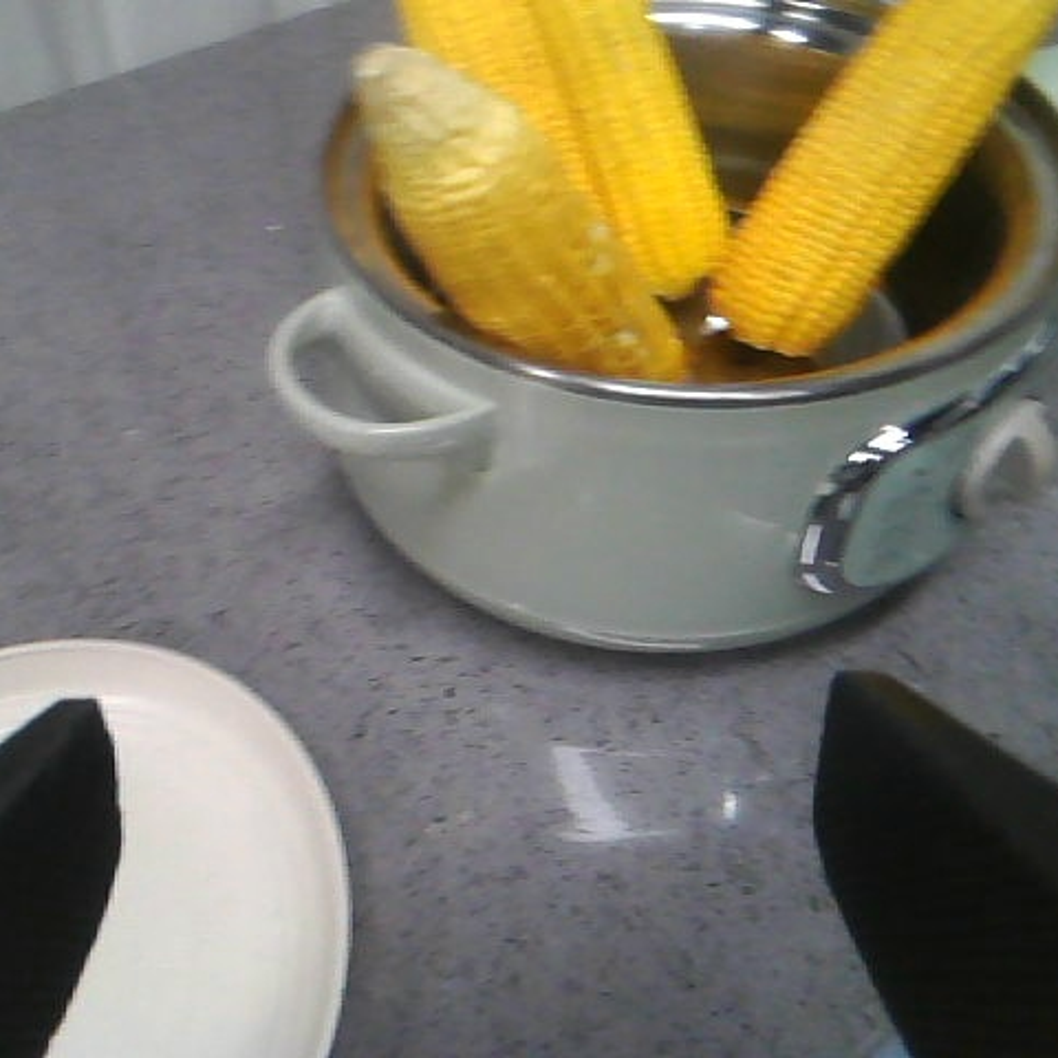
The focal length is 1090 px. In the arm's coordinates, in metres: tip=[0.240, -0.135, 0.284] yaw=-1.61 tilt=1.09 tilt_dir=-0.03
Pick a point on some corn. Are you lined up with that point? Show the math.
Corn: pixel (904, 111)
Spot straight below the gripper: below the image
Offset right in the image ≈ 0.137 m
Offset up in the image ≈ 0.251 m
Image right, in the arm's axes = (cos(yaw), sin(yaw)) = (cos(-1.61), sin(-1.61)) = (-0.039, -0.999)
Image up, in the arm's axes = (-sin(yaw), cos(yaw)) = (0.999, -0.039)
Move = offset right * image right + offset up * image up = 0.137 * (-0.039, -0.999) + 0.251 * (0.999, -0.039) = (0.245, -0.147) m
Target = tip + move = (0.240, -0.135) + (0.245, -0.147) = (0.485, -0.282) m
Distance to move = sqrt(0.245^2 + (-0.147)^2) = 0.286 m
Lined up (within 0.02 m)? 0.286 >= 0.02, so no
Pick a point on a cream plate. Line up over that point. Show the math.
Cream plate: pixel (219, 948)
Spot straight below the gripper: below the image
Offset right in the image ≈ -0.071 m
Offset up in the image ≈ 0.044 m
Image right, in the arm's axes = (cos(yaw), sin(yaw)) = (cos(-1.61), sin(-1.61)) = (-0.039, -0.999)
Image up, in the arm's axes = (-sin(yaw), cos(yaw)) = (0.999, -0.039)
Move = offset right * image right + offset up * image up = -0.071 * (-0.039, -0.999) + 0.044 * (0.999, -0.039) = (0.047, 0.069) m
Target = tip + move = (0.240, -0.135) + (0.047, 0.069) = (0.287, -0.066) m
Distance to move = sqrt(0.047^2 + 0.069^2) = 0.083 m
Lined up before moving (within 0.02 m)? 0.083 >= 0.02, so no
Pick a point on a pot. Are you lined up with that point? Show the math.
Pot: pixel (611, 512)
Spot straight below the gripper: below the image
Offset right in the image ≈ 0.041 m
Offset up in the image ≈ 0.134 m
Image right, in the arm's axes = (cos(yaw), sin(yaw)) = (cos(-1.61), sin(-1.61)) = (-0.039, -0.999)
Image up, in the arm's axes = (-sin(yaw), cos(yaw)) = (0.999, -0.039)
Move = offset right * image right + offset up * image up = 0.041 * (-0.039, -0.999) + 0.134 * (0.999, -0.039) = (0.132, -0.046) m
Target = tip + move = (0.240, -0.135) + (0.132, -0.046) = (0.372, -0.181) m
Distance to move = sqrt(0.132^2 + (-0.046)^2) = 0.140 m
Lined up (within 0.02 m)? 0.140 >= 0.02, so no
